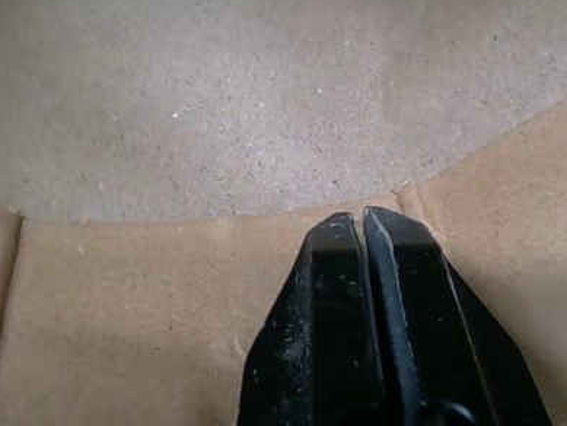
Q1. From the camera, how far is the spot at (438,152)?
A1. Roughly 115mm from the viewpoint.

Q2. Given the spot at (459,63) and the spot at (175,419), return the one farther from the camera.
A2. Looks like the spot at (459,63).

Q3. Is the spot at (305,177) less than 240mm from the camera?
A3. yep

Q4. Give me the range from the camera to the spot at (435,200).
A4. 109mm from the camera.

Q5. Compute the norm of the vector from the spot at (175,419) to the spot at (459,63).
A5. I get 91mm.

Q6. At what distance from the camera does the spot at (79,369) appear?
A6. Around 102mm.

